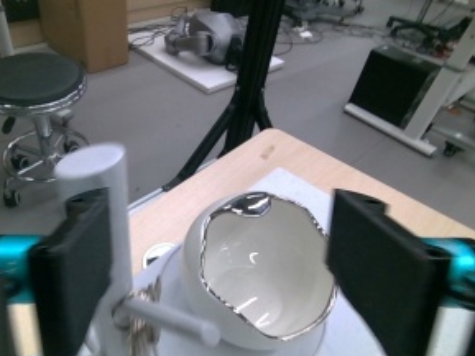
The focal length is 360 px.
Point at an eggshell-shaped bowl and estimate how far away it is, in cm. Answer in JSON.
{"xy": [257, 278], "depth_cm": 33.9}
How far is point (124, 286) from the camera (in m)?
0.137
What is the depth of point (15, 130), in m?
1.593
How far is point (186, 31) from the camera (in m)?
2.158
